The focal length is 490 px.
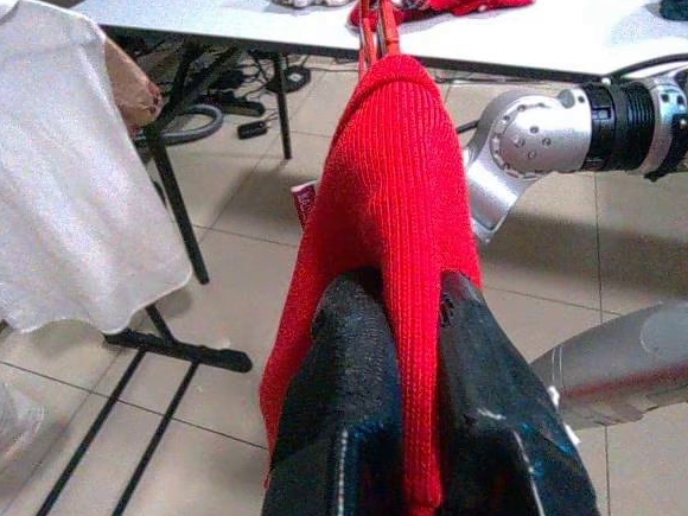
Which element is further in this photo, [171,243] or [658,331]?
[171,243]

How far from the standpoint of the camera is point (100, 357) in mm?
1037

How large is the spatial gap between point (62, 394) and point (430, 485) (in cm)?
112.7

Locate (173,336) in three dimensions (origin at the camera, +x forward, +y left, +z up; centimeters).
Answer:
(107.2, 37.3, -17.2)

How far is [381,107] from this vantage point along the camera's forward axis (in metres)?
0.08

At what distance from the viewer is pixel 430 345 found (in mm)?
63

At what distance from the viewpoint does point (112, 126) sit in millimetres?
714

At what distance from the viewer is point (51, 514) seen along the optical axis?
87.0cm

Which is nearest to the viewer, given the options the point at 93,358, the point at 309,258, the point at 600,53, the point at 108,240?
the point at 309,258

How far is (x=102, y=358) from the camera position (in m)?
1.04

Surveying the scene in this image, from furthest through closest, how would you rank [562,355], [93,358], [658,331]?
[93,358], [562,355], [658,331]

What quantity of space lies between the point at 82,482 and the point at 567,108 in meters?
1.00

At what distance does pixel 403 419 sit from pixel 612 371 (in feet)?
1.45

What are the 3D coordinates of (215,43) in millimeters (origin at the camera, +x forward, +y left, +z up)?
(701, 186, 312)

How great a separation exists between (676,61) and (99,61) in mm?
671

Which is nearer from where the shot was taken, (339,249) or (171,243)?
(339,249)

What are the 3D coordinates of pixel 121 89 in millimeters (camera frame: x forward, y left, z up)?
(694, 317, 241)

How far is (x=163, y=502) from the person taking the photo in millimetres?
873

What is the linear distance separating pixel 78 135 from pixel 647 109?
2.270 ft

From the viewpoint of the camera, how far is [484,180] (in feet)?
1.08

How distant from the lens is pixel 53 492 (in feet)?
2.91

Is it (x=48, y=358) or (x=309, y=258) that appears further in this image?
(x=48, y=358)

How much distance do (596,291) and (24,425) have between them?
3.764 ft
